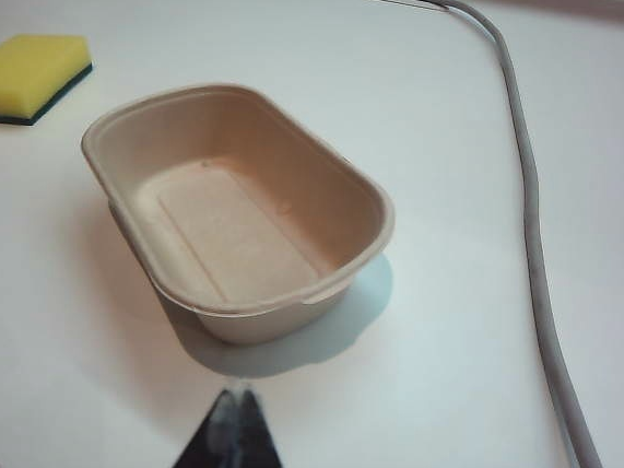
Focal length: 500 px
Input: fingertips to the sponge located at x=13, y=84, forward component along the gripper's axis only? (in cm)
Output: Still 30.7 centimetres.
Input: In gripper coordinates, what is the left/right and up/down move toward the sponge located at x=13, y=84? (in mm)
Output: Go 201 millimetres to the left and 38 millimetres down.
